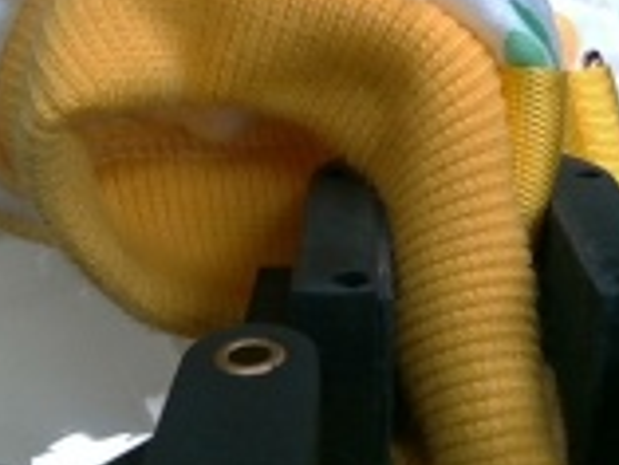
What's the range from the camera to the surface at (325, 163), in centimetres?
9.7 centimetres
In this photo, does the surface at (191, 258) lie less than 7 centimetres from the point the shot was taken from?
nope
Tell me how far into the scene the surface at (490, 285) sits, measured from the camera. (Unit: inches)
3.3 inches
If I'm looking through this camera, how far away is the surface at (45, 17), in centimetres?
8.8 centimetres
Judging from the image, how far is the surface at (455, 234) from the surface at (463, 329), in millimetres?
9 millimetres
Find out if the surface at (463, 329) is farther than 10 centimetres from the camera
nope
